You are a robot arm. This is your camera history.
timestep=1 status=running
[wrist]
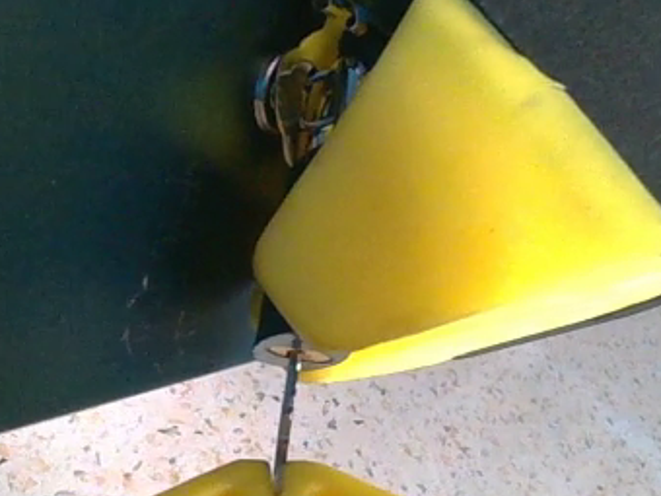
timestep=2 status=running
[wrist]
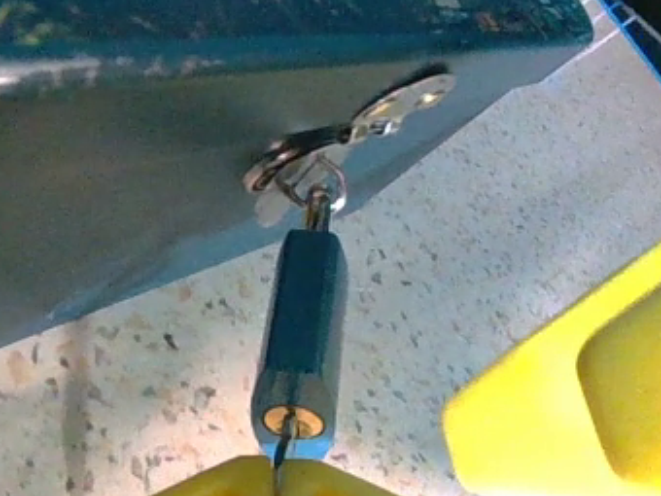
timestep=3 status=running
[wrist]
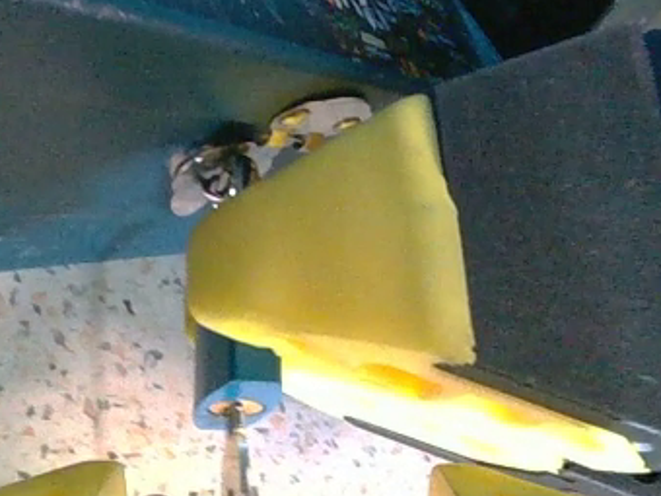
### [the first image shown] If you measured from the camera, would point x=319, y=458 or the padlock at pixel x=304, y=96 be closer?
The padlock at pixel x=304, y=96.

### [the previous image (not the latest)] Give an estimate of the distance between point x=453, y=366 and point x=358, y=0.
13.1cm.

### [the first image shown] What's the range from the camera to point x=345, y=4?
10.7cm.

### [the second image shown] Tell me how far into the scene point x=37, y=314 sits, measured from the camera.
10.9cm.

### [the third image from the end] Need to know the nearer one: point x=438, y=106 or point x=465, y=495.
Point x=438, y=106.

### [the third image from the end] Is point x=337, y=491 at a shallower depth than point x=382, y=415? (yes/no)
Yes.

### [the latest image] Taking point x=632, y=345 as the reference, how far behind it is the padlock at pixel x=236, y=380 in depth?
2.5cm.

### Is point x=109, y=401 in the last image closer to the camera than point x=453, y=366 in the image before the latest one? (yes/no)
Yes.

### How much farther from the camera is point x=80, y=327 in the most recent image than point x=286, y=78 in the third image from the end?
4.6cm.

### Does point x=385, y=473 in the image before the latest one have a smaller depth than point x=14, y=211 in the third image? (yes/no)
No.

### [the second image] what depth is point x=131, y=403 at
12.8cm.

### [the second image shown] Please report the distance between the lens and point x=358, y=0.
8.9cm.

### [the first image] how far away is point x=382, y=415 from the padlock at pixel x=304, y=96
18.1cm.

